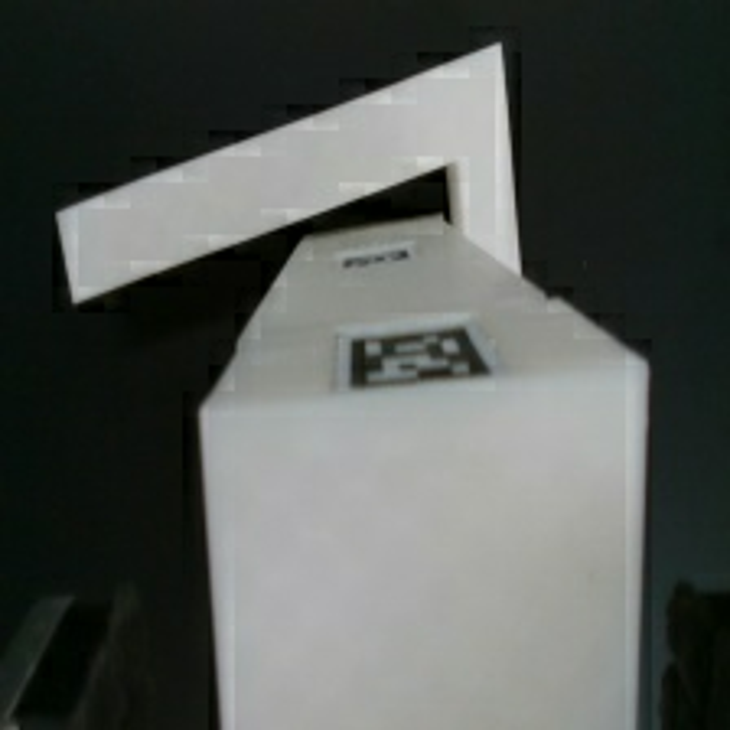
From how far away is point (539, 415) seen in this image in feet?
0.204

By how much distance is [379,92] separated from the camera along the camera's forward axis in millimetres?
192

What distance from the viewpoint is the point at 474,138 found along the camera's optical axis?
0.640 feet

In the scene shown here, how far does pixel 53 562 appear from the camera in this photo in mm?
244

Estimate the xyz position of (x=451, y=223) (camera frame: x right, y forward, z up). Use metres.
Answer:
(0.033, 0.210, 0.031)

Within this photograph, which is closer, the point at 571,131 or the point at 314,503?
the point at 314,503

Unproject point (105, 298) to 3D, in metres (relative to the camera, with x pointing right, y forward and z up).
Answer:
(-0.117, 0.230, 0.015)

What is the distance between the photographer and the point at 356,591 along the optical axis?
0.065 meters

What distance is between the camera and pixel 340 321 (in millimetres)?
95

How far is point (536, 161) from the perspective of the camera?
0.226 m

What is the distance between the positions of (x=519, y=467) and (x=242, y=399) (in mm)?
35

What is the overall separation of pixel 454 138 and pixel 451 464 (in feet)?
0.473

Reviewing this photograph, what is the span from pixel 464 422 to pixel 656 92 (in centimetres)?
20.9

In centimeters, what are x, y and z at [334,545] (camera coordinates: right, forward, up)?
(-0.5, 6.4, -1.3)

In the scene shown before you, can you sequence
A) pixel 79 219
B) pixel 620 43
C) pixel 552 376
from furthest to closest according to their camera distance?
pixel 620 43, pixel 79 219, pixel 552 376

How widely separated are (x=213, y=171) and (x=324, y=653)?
0.150 m

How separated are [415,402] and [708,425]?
23.7 centimetres

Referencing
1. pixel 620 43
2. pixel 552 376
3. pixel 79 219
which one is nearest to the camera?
pixel 552 376

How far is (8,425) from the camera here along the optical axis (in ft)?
0.772

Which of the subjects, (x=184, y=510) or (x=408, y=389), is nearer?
(x=408, y=389)

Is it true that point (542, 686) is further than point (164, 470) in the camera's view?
No

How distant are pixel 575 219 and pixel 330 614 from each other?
0.198 meters

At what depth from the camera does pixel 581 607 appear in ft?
0.214
